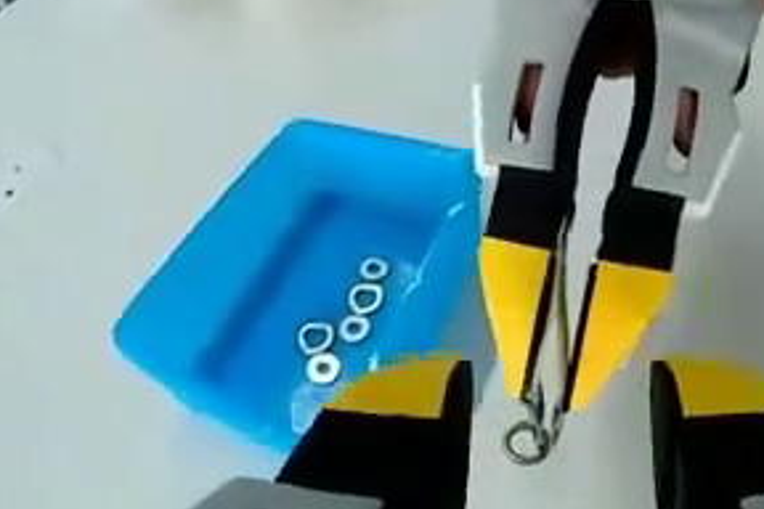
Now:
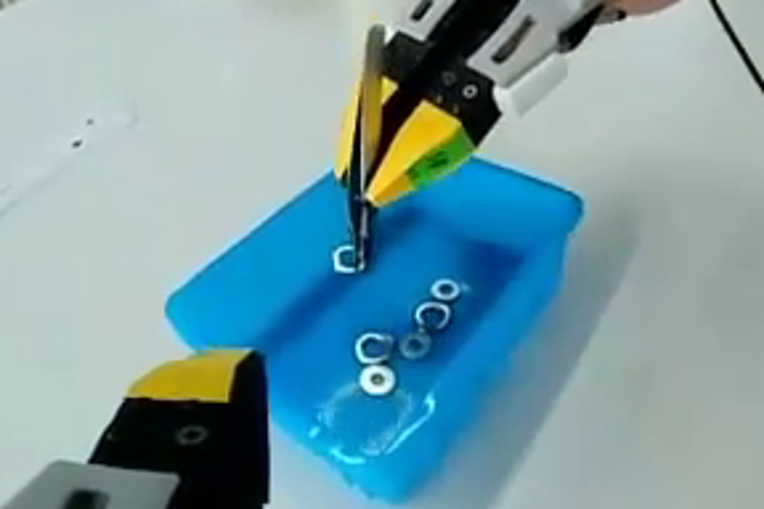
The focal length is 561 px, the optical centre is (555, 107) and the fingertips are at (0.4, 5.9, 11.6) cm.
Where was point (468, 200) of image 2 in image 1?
[377, 174]
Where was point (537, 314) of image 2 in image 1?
[459, 278]
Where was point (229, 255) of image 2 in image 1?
[163, 272]
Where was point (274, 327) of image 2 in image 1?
[221, 335]
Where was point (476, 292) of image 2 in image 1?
[403, 267]
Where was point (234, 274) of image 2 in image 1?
[172, 290]
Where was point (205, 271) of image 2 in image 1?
[143, 293]
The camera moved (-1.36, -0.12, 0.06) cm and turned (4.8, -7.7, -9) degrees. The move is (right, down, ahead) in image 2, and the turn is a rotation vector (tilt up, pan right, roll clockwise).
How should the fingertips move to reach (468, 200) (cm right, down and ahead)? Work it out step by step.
Match in image 1: (377, 174)
Lens distortion: too large to triangulate
Depth by eye ≈ 29.7 cm
Right of the camera = (x - centre x) · depth / focal length = (468 - 555) · 29.7 / 561 = -4.6 cm
Down from the camera = (y - centre y) · depth / focal length = (200 - 107) · 29.7 / 561 = 4.9 cm
From the fingertips = (right, down, depth) - fingertips = (-4.6, 4.9, 29.7) - (0.4, 5.9, 11.6) = (-5.0, -1.0, 18.1) cm
If I closed now, would that point be between the fingertips? no
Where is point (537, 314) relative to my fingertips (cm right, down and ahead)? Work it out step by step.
Match in image 1: (459, 278)
Lens distortion: too large to triangulate
Depth by eye ≈ 25.8 cm
Right of the camera ≈ -0.9 cm
Down from the camera ≈ 10.0 cm
From the fingertips = (right, down, depth) - fingertips = (-0.9, 10.0, 25.8) - (0.4, 5.9, 11.6) = (-1.3, 4.1, 14.2) cm
If I closed now, would that point be between the fingertips? no
